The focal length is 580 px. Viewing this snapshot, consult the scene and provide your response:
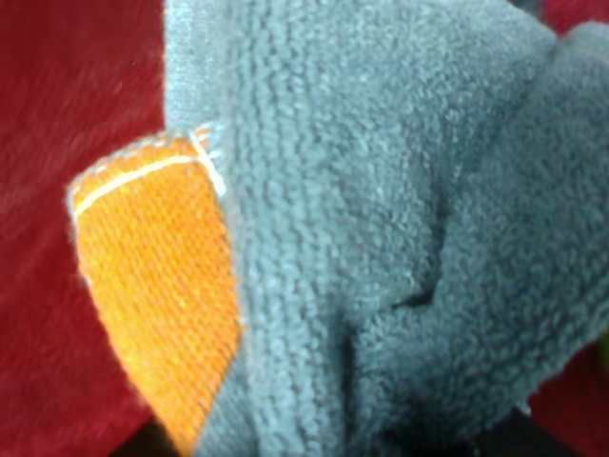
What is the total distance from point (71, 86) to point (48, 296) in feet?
0.285

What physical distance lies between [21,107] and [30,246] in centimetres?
5.6

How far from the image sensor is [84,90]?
233 mm

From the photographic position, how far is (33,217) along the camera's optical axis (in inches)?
9.37

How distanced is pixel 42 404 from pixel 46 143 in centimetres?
11.1

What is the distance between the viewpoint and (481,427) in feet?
0.251

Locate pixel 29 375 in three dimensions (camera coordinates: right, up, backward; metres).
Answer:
(-0.116, -0.064, -0.248)

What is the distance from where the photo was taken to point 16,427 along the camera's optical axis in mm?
250

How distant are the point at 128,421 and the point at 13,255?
0.086 metres

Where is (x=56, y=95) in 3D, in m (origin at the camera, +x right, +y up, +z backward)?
(-0.098, 0.051, -0.232)

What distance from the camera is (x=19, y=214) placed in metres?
0.237

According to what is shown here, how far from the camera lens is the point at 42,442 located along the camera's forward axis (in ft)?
0.830

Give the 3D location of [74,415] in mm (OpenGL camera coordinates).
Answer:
(-99, -83, -253)

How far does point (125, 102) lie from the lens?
0.236 metres

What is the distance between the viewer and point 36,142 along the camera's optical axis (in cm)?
23.4

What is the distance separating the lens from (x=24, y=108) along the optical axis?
232 mm

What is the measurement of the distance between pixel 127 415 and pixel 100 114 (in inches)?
5.10
